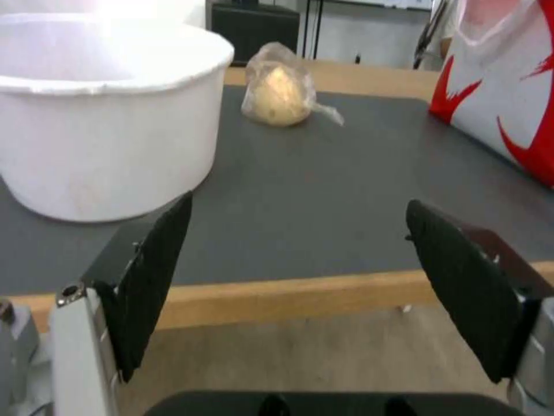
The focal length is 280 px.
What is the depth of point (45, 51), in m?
0.298
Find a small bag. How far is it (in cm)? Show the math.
Location: (280, 99)
Edge pixels: (256, 119), (311, 78)
Span in the image = sqrt((311 - 256)^2 + (119 - 78)^2) = 69 px
Actual span: about 9.8 cm
Depth = focal length * actual span / span in the image = 280 * 9.8 / 69 = 39.8 cm
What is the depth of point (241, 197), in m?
0.282
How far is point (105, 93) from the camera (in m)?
0.175
